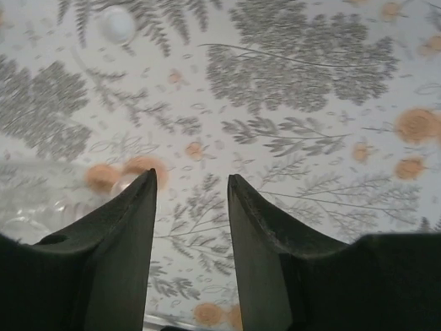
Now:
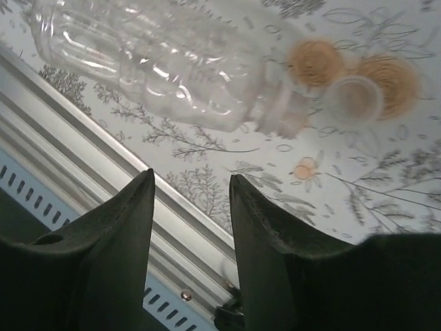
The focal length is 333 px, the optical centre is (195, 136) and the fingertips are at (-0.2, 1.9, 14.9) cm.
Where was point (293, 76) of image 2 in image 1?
[95, 190]
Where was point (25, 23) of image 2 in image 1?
out of view
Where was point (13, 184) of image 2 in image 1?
out of view
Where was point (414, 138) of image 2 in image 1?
[181, 192]
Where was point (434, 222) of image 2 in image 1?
[227, 235]
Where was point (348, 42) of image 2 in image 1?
[112, 159]
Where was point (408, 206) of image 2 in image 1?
[207, 233]
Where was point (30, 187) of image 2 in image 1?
out of view
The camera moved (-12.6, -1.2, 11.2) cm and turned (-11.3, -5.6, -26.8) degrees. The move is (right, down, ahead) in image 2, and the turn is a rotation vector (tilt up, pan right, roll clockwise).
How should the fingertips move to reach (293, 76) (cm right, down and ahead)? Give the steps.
Match in image 1: (95, 190)
Lens distortion: small
With the camera's turn undone = (95, 190) rotated by (11.3, 5.6, 26.8) degrees = (130, 84)
Disparity in x = 130 - 293 = -163 px
Pixels from centre = 130 - 195 = -65 px
Depth = (focal length · move right - pixels from centre · move ahead) / disparity = (333 · (-12.6) - (-65) · 11.2) / (-163) = (-4195.8 - (-728)) / (-163) = -3467.8 / (-163) = 21.3 cm
Right of the camera = (x - centre x) · depth / focal length = (293 - 195) · 21.3 / 333 = 6.3 cm
Down from the camera = (y - centre y) · depth / focal length = (76 - 136) · 21.3 / 333 = -3.8 cm
From the fingertips = (right, down, depth) - fingertips = (6.3, -3.8, 21.3) - (-0.2, 1.9, 14.9) = (6.5, -5.7, 6.4) cm
Would closing now pinch that exact spot? no
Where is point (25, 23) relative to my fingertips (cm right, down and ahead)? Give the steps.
Match in image 1: out of view, so can't triangulate
Estimated depth ≈ 25.4 cm
Right of the camera ≈ -13.1 cm
Down from the camera ≈ -8.7 cm
From the fingertips = (right, down, depth) - fingertips = (-13.1, -8.7, 25.4) - (-0.2, 1.9, 14.9) = (-12.9, -10.6, 10.5) cm
Would closing now pinch that exact spot? no
